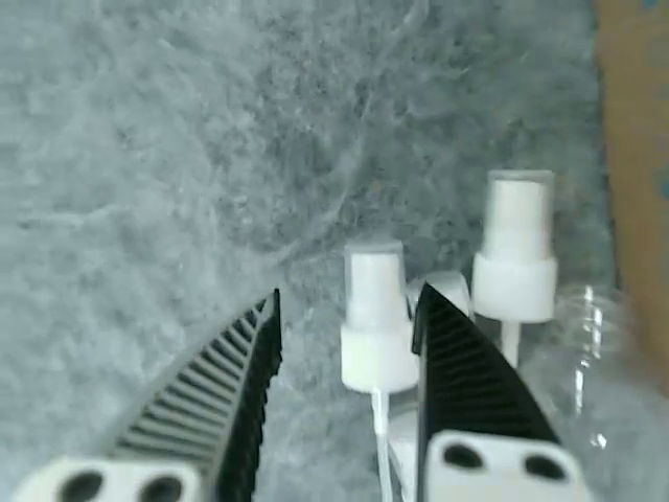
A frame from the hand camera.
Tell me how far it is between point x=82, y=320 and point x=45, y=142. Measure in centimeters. About 5.8 cm
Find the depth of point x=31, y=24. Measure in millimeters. About 138 mm
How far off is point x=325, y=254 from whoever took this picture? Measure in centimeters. About 15.2 cm
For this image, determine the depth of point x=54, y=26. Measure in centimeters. About 13.8 cm
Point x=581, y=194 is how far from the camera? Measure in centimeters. About 14.8 cm
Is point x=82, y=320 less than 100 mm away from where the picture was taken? No
